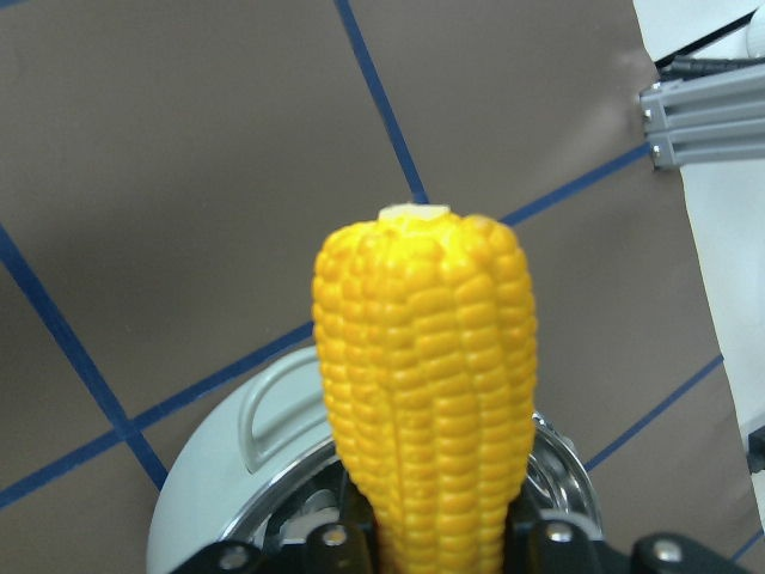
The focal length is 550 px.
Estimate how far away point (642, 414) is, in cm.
50.7
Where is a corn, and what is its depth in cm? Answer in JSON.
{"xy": [426, 322], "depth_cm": 10.7}
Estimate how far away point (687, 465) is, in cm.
54.2
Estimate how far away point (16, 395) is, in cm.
30.9
